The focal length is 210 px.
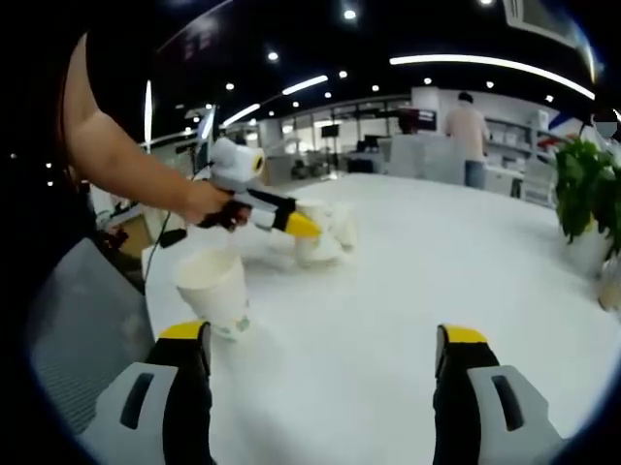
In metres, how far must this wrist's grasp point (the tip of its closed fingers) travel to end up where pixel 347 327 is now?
0.104

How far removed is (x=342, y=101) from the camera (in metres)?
5.149

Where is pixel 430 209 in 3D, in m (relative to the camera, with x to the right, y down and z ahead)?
(0.330, -0.078, 0.552)

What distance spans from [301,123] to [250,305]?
246.00 inches

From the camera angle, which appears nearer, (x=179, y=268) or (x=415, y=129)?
(x=179, y=268)

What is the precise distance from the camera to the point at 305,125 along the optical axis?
5477 mm

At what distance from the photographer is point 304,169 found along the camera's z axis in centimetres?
562.8

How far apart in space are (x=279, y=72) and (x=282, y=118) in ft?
6.892

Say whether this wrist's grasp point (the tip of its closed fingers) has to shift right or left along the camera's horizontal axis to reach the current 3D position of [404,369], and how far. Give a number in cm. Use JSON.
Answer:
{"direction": "right", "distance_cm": 6.9}

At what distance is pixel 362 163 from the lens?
4.310 metres

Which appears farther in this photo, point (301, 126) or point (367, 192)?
point (301, 126)

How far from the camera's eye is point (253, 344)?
0.200 metres

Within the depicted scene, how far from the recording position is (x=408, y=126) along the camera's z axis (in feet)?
8.016

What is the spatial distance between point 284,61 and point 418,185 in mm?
3848

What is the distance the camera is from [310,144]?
5718 mm

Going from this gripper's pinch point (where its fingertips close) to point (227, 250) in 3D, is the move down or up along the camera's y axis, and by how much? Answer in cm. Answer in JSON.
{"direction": "up", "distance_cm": 3.9}

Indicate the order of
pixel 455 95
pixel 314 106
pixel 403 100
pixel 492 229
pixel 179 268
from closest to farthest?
pixel 179 268 → pixel 492 229 → pixel 455 95 → pixel 403 100 → pixel 314 106

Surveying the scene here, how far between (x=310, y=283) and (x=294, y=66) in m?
4.535

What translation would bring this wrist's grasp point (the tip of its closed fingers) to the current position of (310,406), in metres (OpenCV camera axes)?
(-0.020, 0.093, 0.004)

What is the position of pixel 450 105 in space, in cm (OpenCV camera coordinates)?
(305.9, -307.2, 336.6)

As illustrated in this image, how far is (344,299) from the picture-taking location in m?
0.261

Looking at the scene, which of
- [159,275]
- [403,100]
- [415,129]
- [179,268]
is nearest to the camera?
[179,268]

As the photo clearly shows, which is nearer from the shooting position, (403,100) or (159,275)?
(159,275)

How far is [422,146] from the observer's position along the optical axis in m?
0.951

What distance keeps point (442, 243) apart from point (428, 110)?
2920 mm

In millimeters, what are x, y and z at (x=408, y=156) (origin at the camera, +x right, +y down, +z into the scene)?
(490, -444, 1018)

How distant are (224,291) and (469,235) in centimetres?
48.2
